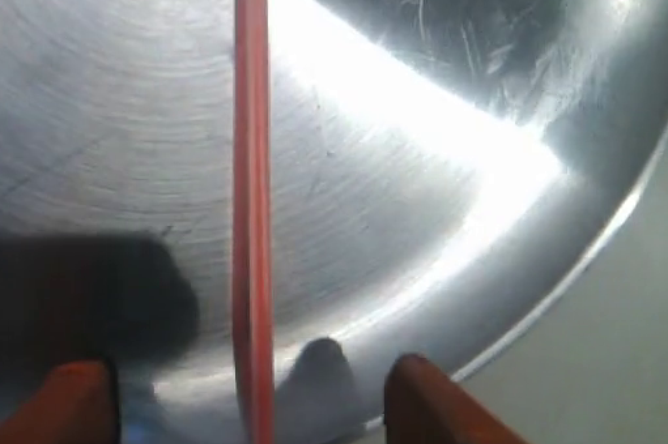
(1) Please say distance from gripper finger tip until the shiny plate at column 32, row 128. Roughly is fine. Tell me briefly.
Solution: The gap is 72 mm.
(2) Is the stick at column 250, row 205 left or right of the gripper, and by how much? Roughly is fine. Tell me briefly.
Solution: Best guess: 2 mm to the left.
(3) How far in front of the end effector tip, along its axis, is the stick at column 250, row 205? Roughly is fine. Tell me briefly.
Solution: 37 mm or so.
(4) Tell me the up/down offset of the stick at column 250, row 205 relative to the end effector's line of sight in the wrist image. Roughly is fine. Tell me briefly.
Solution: Nudge it 25 mm up.
